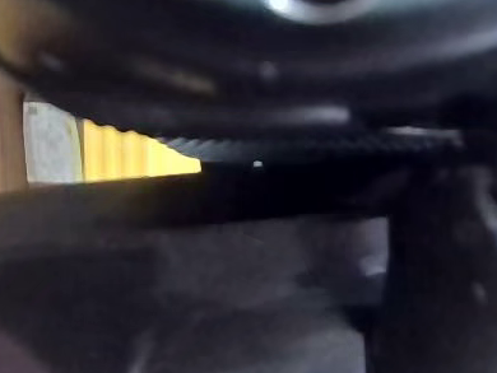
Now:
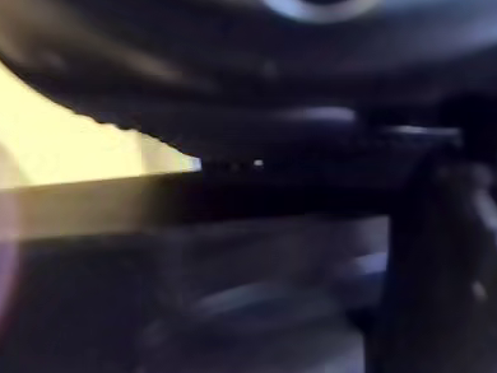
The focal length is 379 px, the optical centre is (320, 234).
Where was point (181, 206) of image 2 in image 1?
on the gripper
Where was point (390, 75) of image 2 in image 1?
on the gripper
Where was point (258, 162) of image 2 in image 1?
on the gripper
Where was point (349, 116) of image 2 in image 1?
on the gripper
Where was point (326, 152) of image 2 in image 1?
on the gripper
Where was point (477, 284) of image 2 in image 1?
on the gripper
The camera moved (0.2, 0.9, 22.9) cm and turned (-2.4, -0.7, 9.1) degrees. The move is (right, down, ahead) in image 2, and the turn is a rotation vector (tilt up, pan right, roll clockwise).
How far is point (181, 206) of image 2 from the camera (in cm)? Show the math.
Same point in image 1: it moves with the camera, so can't triangulate
Depth ≈ 7.1 cm
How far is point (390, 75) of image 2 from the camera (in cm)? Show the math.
Same point in image 1: it moves with the camera, so can't triangulate
Depth ≈ 5.0 cm
